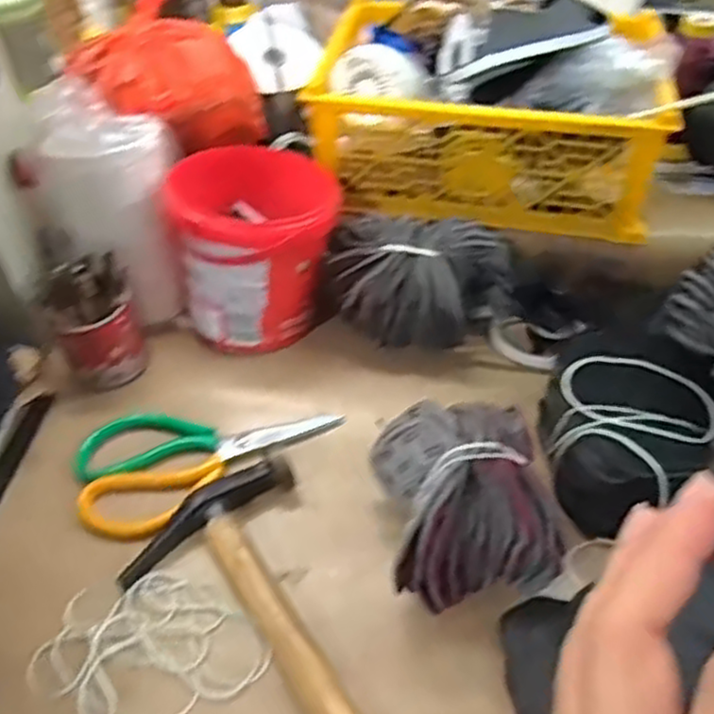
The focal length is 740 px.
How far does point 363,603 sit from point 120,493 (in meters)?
0.188

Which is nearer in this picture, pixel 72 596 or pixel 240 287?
pixel 72 596

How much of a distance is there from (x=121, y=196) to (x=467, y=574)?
1.205ft

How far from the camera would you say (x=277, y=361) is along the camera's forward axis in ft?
1.981

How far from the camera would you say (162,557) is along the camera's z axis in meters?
0.486

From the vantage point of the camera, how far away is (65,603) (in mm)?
473

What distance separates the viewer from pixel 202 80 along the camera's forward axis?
60.1 cm

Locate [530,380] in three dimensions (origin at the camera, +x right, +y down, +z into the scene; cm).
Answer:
(13.6, 1.8, 58.1)

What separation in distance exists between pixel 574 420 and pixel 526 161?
8.36 inches

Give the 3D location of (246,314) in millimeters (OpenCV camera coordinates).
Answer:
(-87, -33, 577)

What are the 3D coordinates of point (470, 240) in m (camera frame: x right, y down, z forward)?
(0.087, -0.089, 0.564)

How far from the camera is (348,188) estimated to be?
619mm

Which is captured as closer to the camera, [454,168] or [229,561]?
[229,561]

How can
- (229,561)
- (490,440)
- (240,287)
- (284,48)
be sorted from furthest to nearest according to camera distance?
(284,48) → (240,287) → (229,561) → (490,440)

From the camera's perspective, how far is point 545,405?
53.0 centimetres

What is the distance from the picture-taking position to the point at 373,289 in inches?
22.39

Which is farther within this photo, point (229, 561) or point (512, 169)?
point (512, 169)

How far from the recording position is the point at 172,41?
0.591 metres

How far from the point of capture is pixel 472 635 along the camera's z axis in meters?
0.451

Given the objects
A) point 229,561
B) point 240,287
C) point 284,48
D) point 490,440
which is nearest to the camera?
point 490,440

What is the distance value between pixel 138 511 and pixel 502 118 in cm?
38.8

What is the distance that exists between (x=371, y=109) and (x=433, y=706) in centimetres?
41.7

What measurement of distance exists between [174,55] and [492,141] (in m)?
0.263
